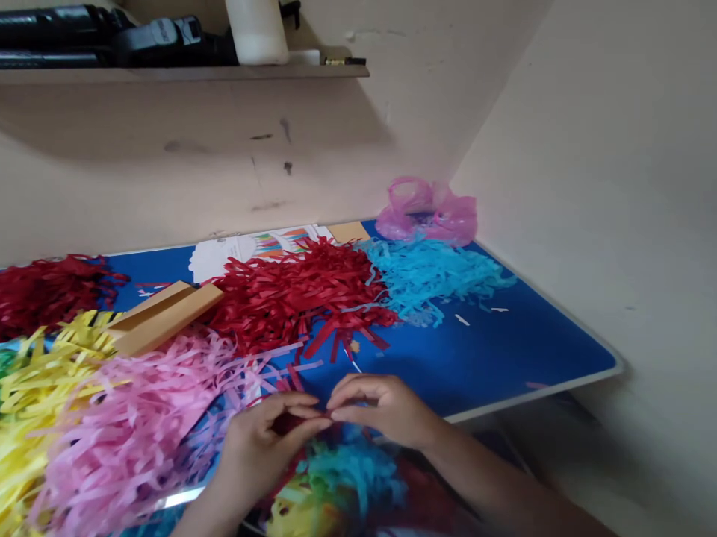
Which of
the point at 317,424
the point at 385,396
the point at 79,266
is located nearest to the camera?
the point at 317,424

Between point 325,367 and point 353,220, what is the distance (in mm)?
504

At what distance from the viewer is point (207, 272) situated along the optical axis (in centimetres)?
49.3

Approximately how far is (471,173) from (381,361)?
0.59 metres

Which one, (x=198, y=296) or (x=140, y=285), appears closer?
(x=198, y=296)

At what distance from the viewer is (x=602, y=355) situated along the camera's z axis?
45.9 centimetres

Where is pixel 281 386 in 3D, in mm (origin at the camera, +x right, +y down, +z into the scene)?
(-117, 240, 347)

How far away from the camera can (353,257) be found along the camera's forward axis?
0.54 m

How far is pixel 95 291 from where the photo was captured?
1.345 ft

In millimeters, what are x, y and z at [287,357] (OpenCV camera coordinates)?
(-121, 201, 386)

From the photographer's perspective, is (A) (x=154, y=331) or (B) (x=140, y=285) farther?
(B) (x=140, y=285)

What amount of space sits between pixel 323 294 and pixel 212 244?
14.18 inches

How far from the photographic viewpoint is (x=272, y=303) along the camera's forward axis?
431 mm

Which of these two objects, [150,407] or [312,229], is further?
[312,229]

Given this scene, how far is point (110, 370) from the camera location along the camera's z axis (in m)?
0.29

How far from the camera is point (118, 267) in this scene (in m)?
0.48

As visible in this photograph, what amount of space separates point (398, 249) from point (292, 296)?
29.9 centimetres

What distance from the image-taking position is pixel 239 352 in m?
0.37

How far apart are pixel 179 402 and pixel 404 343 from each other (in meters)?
0.37

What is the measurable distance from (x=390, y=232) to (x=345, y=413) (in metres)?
0.52

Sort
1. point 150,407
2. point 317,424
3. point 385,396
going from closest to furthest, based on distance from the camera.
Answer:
point 317,424 → point 385,396 → point 150,407

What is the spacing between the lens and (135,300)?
1.394ft

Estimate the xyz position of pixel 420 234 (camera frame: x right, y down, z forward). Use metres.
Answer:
(0.133, -0.099, 0.543)
